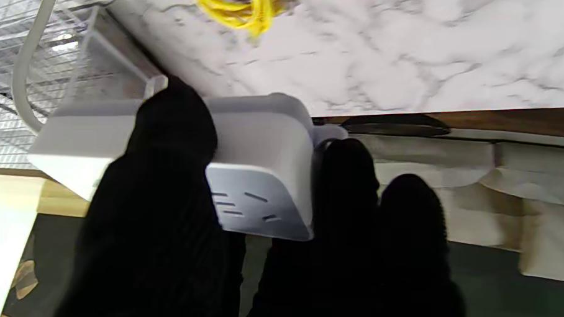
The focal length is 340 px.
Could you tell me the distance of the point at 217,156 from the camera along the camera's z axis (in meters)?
0.106

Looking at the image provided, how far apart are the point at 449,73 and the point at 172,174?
1.252ft

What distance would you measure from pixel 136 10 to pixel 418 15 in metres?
0.268

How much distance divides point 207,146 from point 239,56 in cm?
32.9

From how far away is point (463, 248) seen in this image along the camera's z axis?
2.114 ft

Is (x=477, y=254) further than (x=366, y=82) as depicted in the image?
Yes

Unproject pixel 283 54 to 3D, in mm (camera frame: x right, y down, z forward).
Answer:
(1, -114, 386)

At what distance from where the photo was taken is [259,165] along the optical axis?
10.0 cm

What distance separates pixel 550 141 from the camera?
718 mm

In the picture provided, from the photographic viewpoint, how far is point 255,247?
0.748m

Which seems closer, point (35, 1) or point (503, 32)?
point (503, 32)

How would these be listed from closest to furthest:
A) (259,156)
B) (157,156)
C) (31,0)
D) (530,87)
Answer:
(157,156), (259,156), (31,0), (530,87)

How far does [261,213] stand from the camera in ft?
0.399

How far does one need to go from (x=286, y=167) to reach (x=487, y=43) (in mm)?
318

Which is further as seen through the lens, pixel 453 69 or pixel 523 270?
pixel 523 270

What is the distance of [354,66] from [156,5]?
0.214 metres

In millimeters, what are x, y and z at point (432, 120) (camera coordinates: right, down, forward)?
(336, -82, 789)

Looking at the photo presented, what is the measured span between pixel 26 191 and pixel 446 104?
0.511m

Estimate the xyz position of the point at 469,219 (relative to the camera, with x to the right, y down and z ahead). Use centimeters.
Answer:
(36.2, 12.1, 66.8)

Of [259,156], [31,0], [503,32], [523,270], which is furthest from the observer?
[523,270]

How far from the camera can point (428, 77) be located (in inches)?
15.49

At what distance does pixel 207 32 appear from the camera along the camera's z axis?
1.204 feet

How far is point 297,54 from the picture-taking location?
0.383 m
